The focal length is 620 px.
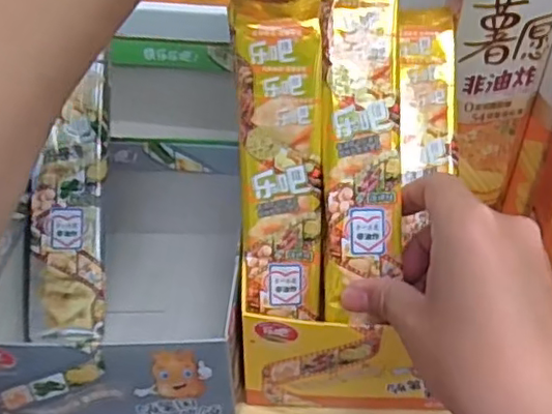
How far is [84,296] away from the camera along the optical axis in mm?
386

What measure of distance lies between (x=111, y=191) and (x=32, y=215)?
8.6 centimetres

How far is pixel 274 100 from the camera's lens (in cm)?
30.8

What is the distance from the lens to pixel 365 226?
31.7cm

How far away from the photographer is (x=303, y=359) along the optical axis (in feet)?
1.082

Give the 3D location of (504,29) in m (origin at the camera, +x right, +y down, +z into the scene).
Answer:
(0.136, -0.106, 0.354)

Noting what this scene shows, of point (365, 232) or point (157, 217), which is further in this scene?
point (157, 217)

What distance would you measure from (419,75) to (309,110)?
9.2 cm

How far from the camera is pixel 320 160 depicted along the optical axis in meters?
0.318

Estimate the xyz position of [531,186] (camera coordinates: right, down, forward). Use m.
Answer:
(0.184, -0.014, 0.429)

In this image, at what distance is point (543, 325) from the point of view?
23.1 centimetres

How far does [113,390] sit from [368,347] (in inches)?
5.02

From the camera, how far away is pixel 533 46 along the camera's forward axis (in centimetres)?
35.7

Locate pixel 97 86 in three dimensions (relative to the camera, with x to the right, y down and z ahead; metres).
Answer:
(-0.105, -0.073, 0.390)

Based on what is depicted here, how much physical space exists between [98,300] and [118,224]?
9.2 cm

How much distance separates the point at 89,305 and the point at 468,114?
0.867ft

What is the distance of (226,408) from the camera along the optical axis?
1.099ft

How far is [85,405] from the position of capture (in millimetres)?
331

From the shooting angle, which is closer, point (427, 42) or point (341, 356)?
point (341, 356)

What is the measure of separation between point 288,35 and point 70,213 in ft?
0.573

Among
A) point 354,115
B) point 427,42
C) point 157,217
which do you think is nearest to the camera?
point 354,115

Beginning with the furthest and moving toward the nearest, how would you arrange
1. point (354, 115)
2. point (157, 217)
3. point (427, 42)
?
point (157, 217)
point (427, 42)
point (354, 115)
